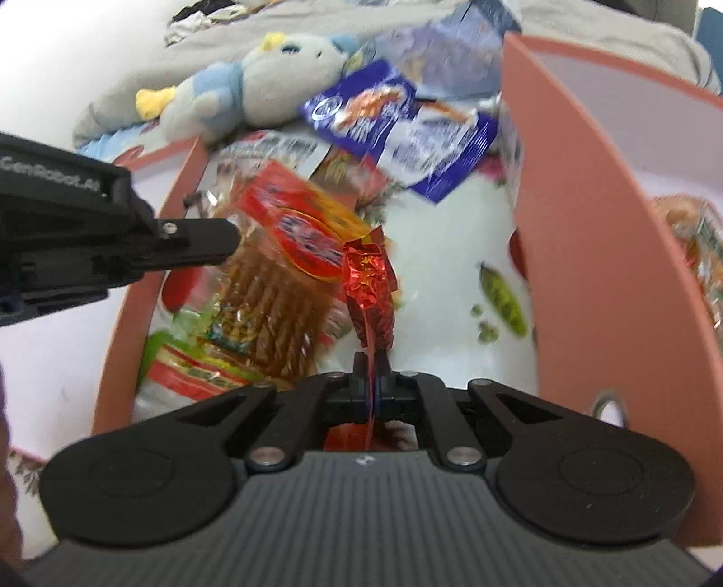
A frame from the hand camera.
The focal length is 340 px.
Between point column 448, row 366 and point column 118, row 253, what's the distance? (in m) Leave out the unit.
0.159

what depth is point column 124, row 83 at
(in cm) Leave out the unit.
43.6

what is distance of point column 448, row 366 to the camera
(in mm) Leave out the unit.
170

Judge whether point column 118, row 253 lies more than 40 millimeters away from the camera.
Yep.

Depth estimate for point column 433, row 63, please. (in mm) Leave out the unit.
301

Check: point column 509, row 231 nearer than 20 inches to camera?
Yep.

